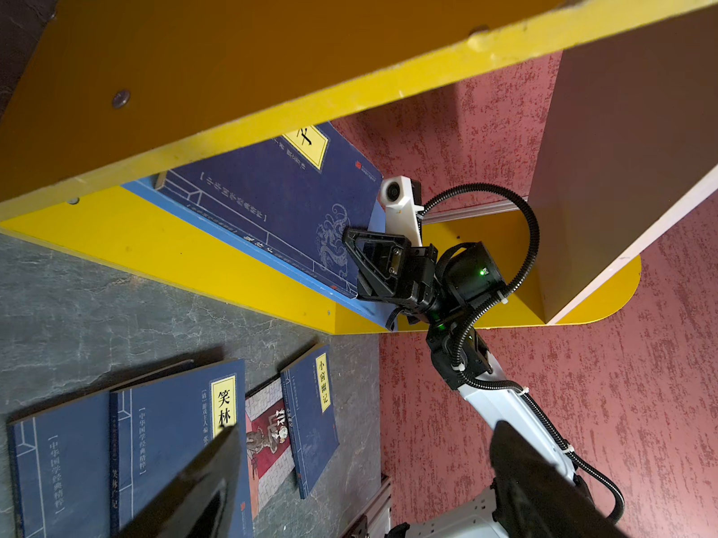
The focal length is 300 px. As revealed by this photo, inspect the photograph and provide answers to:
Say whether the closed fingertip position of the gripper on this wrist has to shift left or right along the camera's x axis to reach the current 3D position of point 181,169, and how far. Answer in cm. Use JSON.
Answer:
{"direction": "left", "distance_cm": 9.8}

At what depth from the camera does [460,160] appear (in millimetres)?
738

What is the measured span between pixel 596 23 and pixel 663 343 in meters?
0.97

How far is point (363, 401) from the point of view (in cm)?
75.8

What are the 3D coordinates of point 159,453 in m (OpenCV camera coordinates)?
(-0.174, 0.151, 0.270)

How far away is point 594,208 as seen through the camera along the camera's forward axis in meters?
0.25

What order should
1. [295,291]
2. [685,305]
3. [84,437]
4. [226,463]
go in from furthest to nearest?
[685,305], [295,291], [84,437], [226,463]

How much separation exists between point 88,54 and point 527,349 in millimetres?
963

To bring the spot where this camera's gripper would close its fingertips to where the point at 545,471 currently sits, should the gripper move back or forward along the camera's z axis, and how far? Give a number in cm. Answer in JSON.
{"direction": "back", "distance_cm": 2.3}

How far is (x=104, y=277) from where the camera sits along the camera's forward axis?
0.26m

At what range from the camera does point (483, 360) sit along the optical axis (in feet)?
1.22

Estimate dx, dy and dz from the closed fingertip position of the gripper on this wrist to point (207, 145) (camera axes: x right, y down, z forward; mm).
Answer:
(-63, -97, 31)

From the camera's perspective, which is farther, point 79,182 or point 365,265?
point 365,265

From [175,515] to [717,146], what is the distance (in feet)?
0.74

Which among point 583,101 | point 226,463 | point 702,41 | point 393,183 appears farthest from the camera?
point 393,183

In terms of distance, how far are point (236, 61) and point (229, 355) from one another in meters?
0.33

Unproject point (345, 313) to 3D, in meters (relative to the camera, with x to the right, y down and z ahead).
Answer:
(-0.027, 0.087, 0.630)

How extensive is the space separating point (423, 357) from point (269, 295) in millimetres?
625

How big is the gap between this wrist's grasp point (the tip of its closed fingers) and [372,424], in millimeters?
781

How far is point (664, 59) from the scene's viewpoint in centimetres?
15.2

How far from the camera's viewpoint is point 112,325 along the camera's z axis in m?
0.26

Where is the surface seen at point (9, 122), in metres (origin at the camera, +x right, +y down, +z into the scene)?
(-0.230, -0.091, 0.205)

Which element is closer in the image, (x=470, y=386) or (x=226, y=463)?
(x=226, y=463)

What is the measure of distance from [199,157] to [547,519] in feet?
0.53

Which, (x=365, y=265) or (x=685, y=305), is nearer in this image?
(x=365, y=265)

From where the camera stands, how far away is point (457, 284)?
35.5 centimetres

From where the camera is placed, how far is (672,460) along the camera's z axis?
670mm
